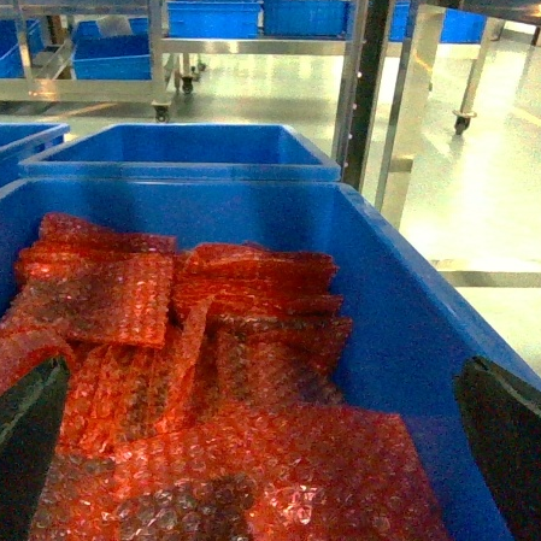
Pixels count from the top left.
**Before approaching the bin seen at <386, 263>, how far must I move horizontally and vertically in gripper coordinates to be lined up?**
Right 10.7 centimeters / down 9.8 centimeters

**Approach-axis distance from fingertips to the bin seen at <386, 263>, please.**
Roughly 21.5 centimeters

